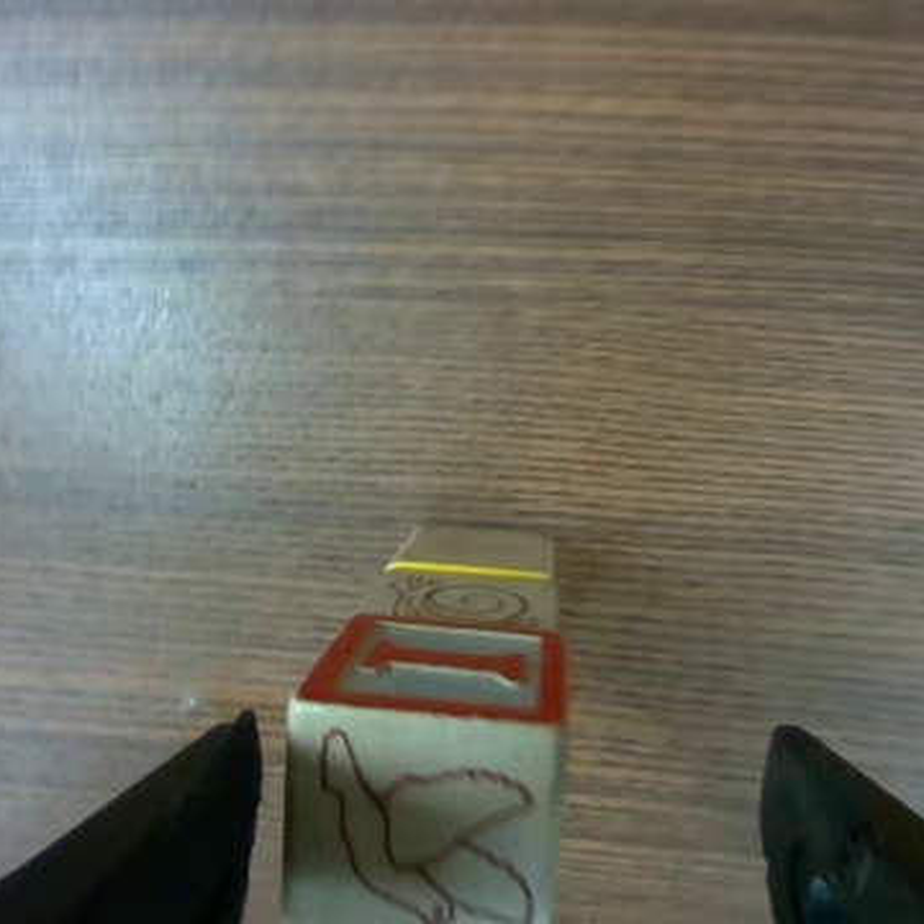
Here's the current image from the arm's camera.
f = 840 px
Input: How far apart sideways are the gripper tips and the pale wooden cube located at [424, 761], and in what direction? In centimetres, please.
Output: Left by 0.9 cm.
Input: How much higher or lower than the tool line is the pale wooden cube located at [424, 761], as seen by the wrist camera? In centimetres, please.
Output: Up by 0.5 cm.
